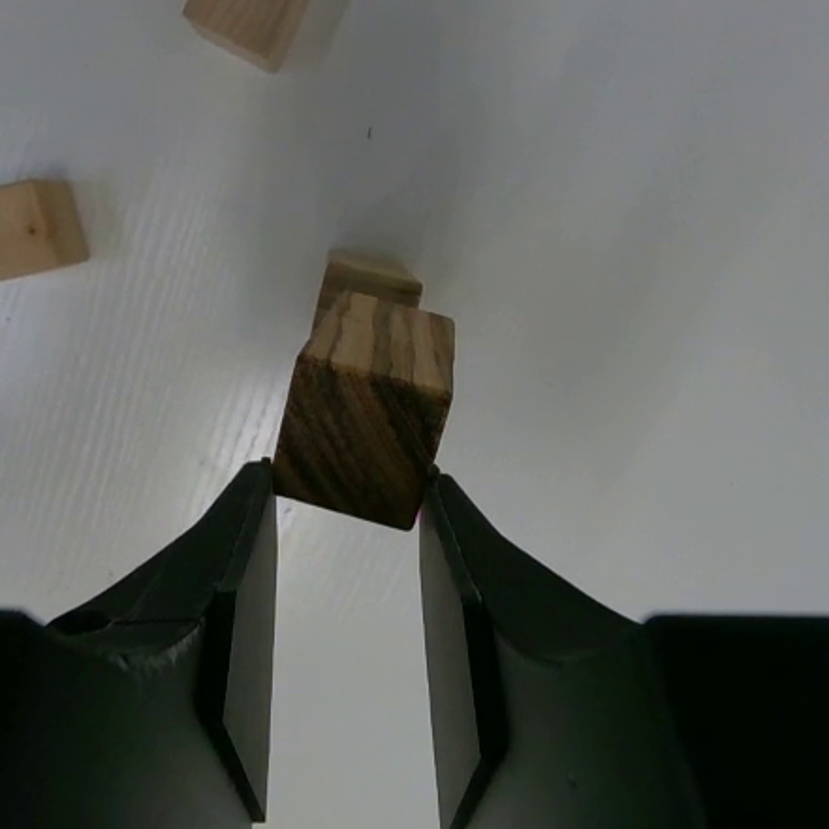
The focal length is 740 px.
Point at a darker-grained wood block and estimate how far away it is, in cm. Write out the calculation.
Pixel: (371, 388)
Opposite edges: (291, 385), (441, 428)
Size in the image = √((441 − 291)² + (428 − 385)²) = 156 px
Physical size ≈ 2.8 cm
Depth = focal length × physical size ÷ size in the image = 740 × 2.8 ÷ 156 = 13.3 cm
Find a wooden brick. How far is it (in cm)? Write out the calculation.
Pixel: (19, 228)
Opposite edges: (9, 185), (30, 273)
Size in the image = √((30 − 9)² + (273 − 185)²) = 90 px
Physical size ≈ 2.9 cm
Depth = focal length × physical size ÷ size in the image = 740 × 2.9 ÷ 90 = 23.8 cm
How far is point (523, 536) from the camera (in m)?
0.305
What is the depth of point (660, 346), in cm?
28.7
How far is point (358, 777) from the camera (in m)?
0.331
